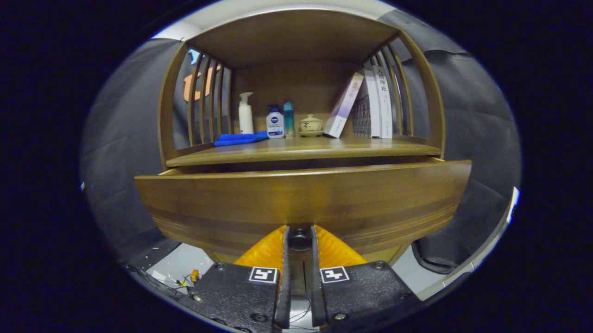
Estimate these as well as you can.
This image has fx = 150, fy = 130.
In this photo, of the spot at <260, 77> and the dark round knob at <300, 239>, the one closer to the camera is the dark round knob at <300, 239>.
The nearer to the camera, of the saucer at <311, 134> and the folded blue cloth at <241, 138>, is the folded blue cloth.
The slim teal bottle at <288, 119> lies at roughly forty-nine centimetres from the camera.
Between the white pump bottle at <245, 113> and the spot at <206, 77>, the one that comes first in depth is the spot at <206, 77>.
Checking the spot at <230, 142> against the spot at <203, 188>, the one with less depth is the spot at <203, 188>.
